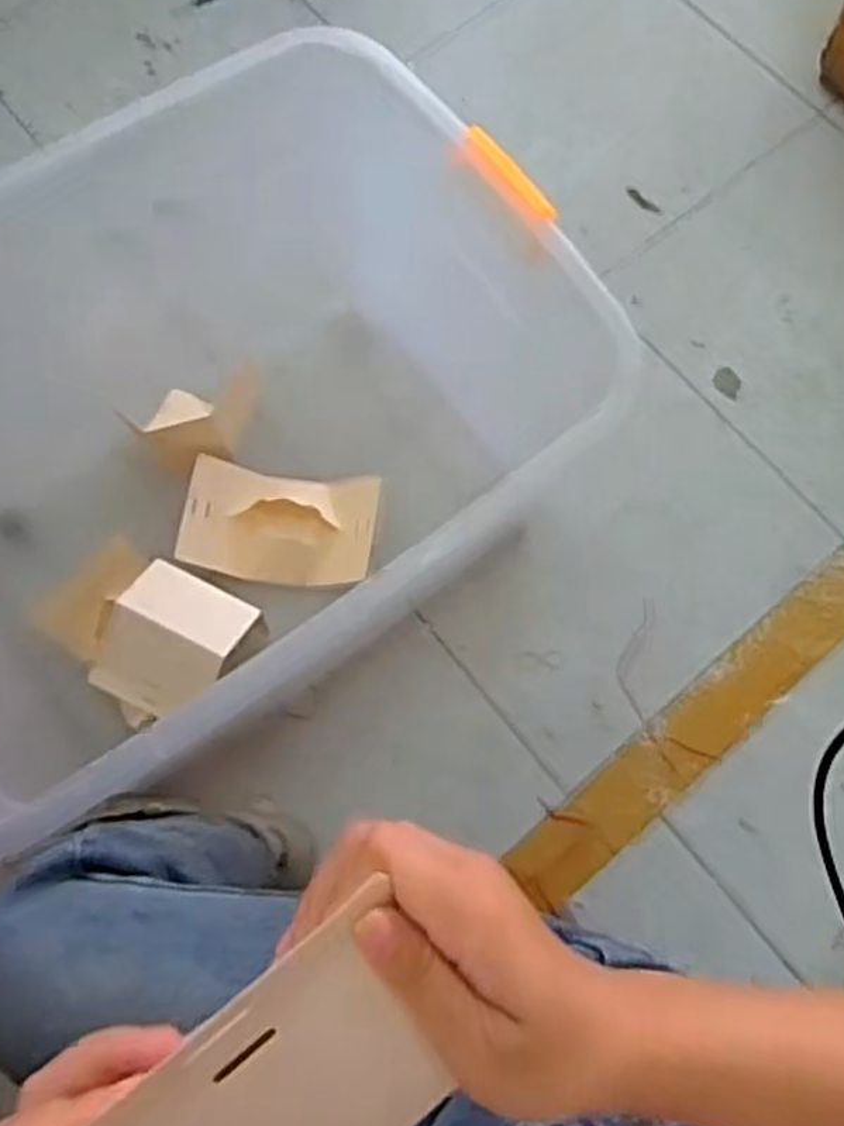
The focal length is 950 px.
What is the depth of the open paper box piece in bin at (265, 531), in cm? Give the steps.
Endpoints: (182, 512), (375, 538)
True size ≈ 22.0 cm
Size in pixels = √((375 − 182)² + (538 − 512)²) = 195 px
Distance from the camera = focal length × true size ÷ size in pixels = 950 × 22.0 ÷ 195 = 107.2 cm
